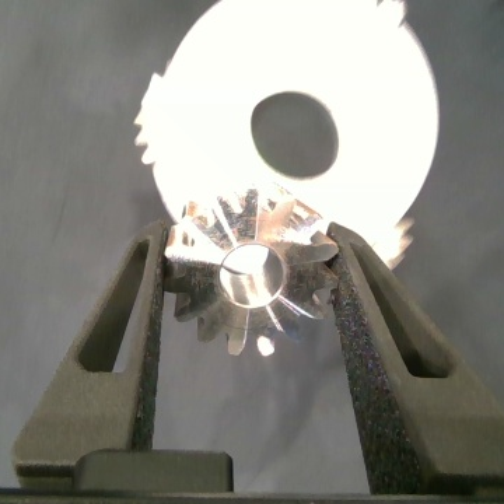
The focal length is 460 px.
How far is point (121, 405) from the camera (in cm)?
7.1
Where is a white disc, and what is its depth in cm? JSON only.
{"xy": [333, 49], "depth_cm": 22.2}
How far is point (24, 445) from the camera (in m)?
0.065
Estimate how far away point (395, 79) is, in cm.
22.6
